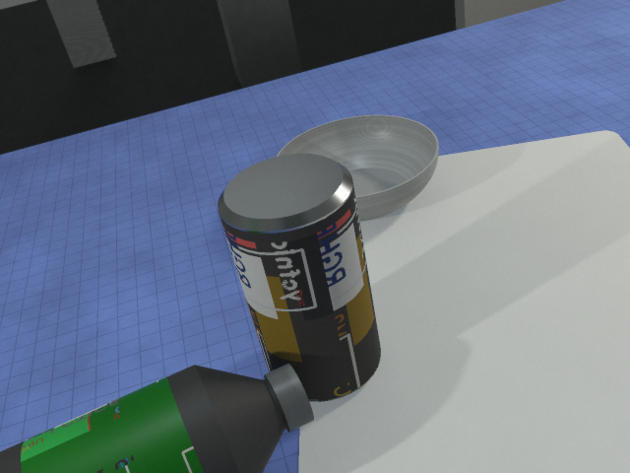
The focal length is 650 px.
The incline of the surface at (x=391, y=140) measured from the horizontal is 57°.
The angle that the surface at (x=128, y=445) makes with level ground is 23°.
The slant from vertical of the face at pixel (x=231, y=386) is 53°.
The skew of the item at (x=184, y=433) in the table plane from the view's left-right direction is 25°.
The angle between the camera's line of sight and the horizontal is 35°.
